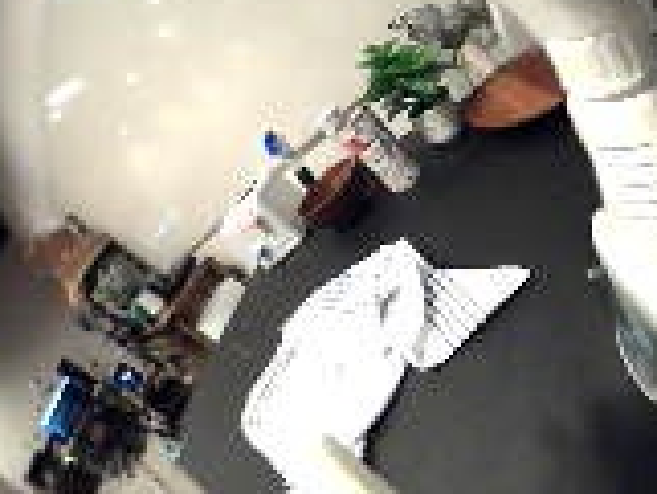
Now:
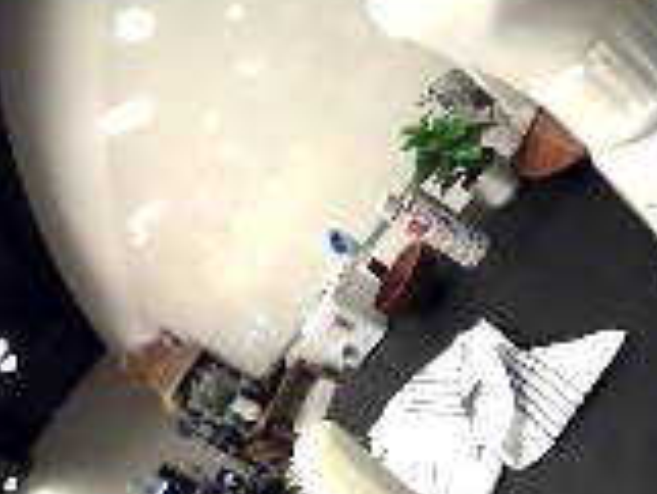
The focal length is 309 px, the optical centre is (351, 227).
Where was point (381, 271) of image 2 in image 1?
[309, 180]
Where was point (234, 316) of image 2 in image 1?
[149, 206]
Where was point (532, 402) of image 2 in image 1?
[440, 314]
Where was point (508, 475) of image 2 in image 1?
[410, 376]
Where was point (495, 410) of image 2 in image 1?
[407, 316]
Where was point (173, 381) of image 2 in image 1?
[78, 272]
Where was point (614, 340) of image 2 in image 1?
[518, 276]
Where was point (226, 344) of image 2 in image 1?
[136, 235]
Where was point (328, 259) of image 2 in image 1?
[259, 159]
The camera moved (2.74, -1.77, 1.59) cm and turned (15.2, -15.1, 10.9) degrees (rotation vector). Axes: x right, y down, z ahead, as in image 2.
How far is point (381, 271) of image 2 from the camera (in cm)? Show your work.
Match in image 1: (309, 180)
Lens distortion: small
Without the rotation = (309, 180) rotated by (-15.2, 15.1, -10.9) degrees = (391, 263)
Shift in x = 391 - 381 = 10 px
Pixels from centre = 391 - 351 = 40 px
Depth = (focal length * move right - pixels from centre * move ahead) / shift = (309 * 2.74 - 40 * 1.59) / 10 = (846.66 - 63.6) / 10 = 783.06 / 10 = 78.3 cm
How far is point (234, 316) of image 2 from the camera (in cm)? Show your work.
Match in image 1: (149, 206)
Lens distortion: too large to triangulate
Depth by eye ≈ 172.3 cm
